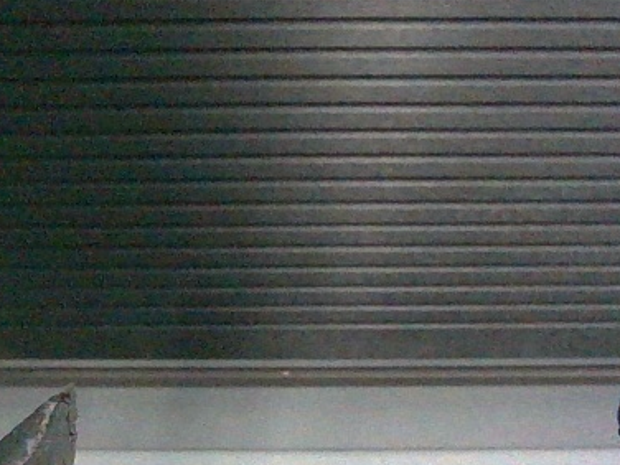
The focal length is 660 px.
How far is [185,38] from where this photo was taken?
52.8 centimetres

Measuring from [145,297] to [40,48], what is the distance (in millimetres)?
242

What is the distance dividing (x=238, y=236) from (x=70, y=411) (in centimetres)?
51.0

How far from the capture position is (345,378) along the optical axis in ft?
2.23

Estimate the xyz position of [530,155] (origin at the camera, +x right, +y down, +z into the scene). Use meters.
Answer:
(0.191, -0.066, 0.587)

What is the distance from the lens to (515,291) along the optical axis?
64.7cm

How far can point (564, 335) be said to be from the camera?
67.3 centimetres

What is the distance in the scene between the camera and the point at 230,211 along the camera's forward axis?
59.5cm

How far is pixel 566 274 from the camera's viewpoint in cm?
64.2

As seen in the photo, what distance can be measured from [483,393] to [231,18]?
45.1 centimetres

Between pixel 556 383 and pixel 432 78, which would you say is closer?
pixel 432 78

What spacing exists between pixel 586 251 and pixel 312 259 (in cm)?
25.7

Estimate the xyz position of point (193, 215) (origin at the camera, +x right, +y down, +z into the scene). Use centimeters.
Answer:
(-10.5, -1.5, 59.4)

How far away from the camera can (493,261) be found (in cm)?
63.3

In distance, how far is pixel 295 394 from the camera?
69.2 centimetres

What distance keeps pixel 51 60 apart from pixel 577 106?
435 millimetres

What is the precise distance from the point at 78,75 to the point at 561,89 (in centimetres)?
39.7

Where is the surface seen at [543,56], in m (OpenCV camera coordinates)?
(0.188, -0.141, 0.548)

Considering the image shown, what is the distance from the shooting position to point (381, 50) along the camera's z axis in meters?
0.54
